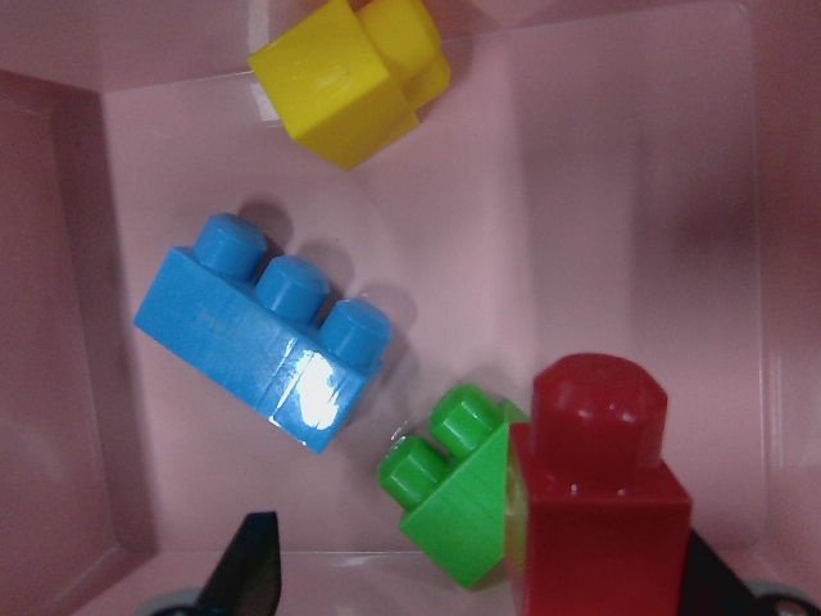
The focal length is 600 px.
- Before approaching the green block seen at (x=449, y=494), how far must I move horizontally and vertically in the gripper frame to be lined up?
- 0.2 centimetres to the right / 2.3 centimetres down.
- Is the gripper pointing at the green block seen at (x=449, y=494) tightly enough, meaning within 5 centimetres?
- yes
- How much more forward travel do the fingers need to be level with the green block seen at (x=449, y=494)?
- About 7.1 centimetres.
